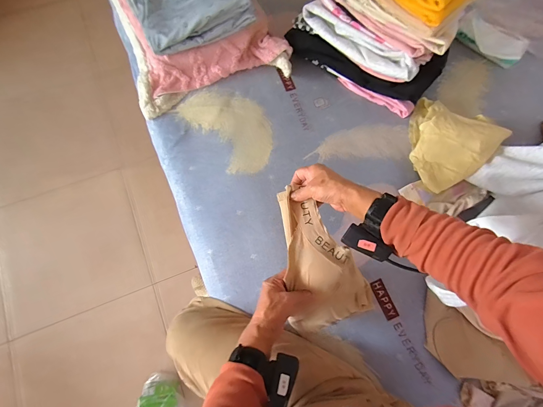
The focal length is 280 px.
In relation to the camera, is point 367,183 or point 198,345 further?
point 367,183

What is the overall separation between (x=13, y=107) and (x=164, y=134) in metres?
1.553

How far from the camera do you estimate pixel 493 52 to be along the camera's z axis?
0.763 m

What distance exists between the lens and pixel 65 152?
4.815ft

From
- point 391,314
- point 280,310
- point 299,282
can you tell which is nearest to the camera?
point 280,310

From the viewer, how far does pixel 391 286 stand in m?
0.568

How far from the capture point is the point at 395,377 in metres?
0.523

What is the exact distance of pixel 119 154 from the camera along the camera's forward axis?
1458mm

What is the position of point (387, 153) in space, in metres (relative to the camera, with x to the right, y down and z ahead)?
(0.273, -0.118, 0.661)

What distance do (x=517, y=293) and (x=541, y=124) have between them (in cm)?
69.7

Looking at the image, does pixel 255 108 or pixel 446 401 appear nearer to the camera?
pixel 446 401

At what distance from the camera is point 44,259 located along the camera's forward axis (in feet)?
4.412

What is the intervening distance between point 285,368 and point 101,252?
1339 mm

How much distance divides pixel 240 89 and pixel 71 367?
4.702 feet

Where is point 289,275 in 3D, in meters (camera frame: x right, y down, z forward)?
(0.031, 0.125, 0.486)

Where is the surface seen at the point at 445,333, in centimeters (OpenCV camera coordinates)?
(33.9, 25.3, 54.6)

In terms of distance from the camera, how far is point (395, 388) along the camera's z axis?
0.519 m

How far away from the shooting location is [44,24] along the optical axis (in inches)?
63.97

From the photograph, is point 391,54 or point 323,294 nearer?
point 323,294

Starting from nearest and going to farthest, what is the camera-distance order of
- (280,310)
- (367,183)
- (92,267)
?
(280,310) < (367,183) < (92,267)

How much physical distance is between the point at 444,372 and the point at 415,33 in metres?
0.673

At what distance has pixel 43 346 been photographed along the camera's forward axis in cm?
123.0

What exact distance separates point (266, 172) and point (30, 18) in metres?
1.938
